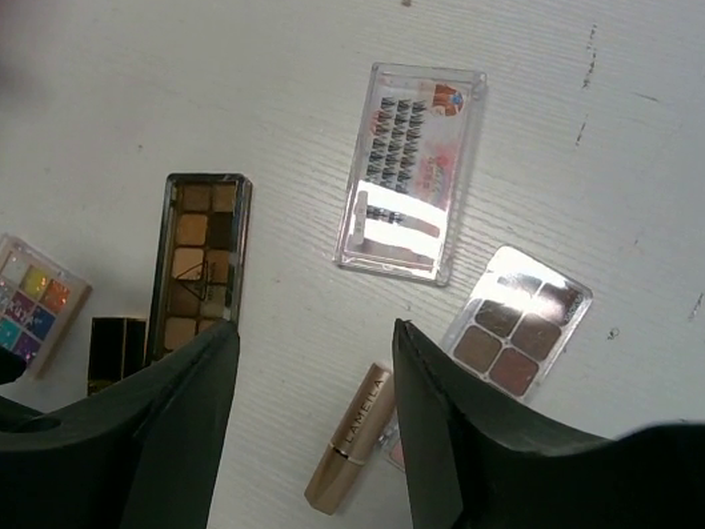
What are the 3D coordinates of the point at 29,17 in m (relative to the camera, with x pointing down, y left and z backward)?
(-0.177, 0.231, -0.366)

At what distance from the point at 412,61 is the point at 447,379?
249mm

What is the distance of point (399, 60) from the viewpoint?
1.007 feet

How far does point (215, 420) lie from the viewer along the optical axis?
0.122 m

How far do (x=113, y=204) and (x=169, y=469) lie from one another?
0.279 meters

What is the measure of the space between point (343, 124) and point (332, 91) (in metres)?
0.022

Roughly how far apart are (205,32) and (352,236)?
0.554 ft

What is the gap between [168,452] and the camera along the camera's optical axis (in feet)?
0.289

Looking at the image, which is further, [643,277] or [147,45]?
[147,45]

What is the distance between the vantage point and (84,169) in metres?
0.338

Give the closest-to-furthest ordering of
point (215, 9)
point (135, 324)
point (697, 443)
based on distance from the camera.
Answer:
point (697, 443) < point (135, 324) < point (215, 9)

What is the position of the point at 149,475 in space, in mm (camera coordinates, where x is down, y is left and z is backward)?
(33, 32, -80)

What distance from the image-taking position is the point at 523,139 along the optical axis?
0.287 metres

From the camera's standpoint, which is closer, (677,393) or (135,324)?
(677,393)

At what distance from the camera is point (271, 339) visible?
0.974ft

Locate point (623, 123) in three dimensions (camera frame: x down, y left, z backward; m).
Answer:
(-0.074, -0.142, -0.278)

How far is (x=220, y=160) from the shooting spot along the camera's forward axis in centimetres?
32.0

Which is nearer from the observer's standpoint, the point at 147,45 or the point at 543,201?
the point at 543,201

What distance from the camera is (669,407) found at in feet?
0.833

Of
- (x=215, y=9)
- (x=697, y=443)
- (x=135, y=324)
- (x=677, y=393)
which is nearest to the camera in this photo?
(x=697, y=443)

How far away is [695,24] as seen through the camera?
0.278m

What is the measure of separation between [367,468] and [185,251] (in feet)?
0.533

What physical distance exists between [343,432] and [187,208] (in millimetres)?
161
